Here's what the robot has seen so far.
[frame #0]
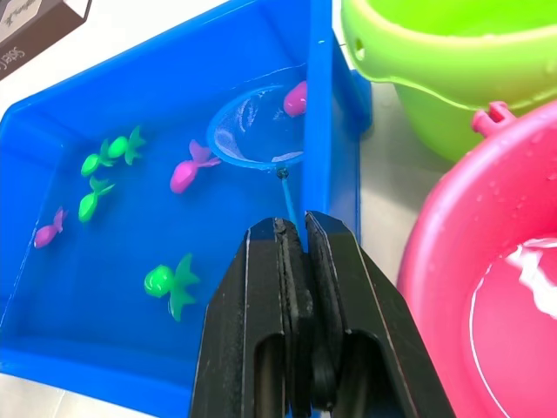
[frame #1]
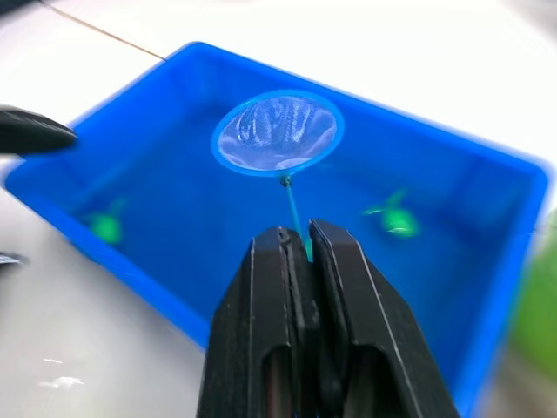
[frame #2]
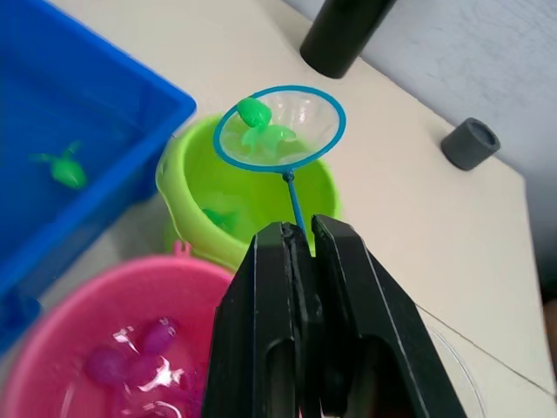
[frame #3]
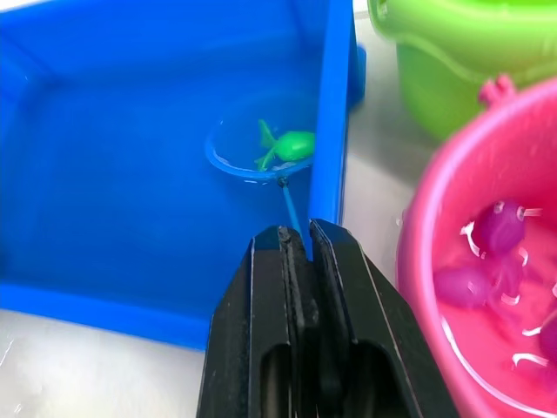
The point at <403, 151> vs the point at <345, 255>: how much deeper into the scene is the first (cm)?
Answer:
12.4 centimeters
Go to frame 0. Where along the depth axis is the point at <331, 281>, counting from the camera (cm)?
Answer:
6.5 centimeters
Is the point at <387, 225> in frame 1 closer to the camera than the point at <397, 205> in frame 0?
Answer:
no
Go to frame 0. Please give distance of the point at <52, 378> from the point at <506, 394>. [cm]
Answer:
19.0 centimeters
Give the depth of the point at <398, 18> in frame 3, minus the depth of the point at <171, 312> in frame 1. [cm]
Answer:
-4.0 centimeters
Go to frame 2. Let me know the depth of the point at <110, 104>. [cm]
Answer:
25.3 centimeters
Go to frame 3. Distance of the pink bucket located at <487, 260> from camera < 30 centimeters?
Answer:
yes
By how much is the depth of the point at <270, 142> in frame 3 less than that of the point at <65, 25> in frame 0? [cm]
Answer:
30.8 centimeters
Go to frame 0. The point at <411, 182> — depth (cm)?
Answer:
18.4 centimeters
